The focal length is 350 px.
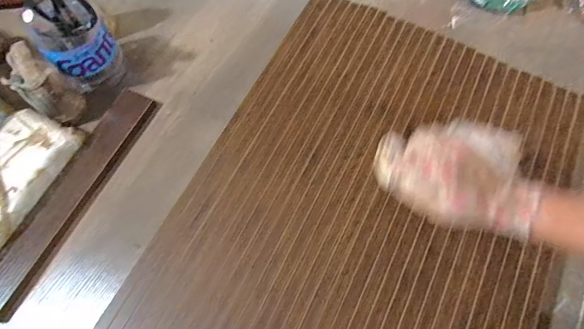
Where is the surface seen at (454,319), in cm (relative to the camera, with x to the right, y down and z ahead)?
(17.3, 16.6, 37.2)

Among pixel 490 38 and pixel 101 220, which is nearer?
pixel 101 220

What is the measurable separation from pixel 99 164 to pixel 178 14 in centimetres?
32.1

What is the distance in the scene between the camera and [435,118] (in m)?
0.478

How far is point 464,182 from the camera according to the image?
379 mm

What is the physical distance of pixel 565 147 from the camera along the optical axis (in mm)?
459

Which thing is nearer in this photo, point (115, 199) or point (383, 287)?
point (383, 287)

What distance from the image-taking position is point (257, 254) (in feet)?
1.330

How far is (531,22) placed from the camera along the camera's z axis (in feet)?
2.072

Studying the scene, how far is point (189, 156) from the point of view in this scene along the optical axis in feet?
1.731

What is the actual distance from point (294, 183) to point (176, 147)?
0.689ft

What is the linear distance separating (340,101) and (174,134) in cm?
26.0

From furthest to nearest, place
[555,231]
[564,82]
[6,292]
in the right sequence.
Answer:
[564,82], [6,292], [555,231]

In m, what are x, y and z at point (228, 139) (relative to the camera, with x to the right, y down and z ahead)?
(-0.087, -0.033, 0.471)

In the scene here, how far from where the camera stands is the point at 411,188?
40.3cm

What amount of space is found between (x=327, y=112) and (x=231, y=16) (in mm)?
306

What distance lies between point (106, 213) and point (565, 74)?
764 mm

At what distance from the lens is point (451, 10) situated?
654 mm

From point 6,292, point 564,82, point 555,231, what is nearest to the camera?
point 555,231

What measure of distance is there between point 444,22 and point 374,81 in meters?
0.247

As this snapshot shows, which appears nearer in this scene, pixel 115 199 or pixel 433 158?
pixel 433 158

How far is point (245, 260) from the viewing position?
15.86 inches

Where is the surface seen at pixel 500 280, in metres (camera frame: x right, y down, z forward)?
(0.228, 0.127, 0.387)
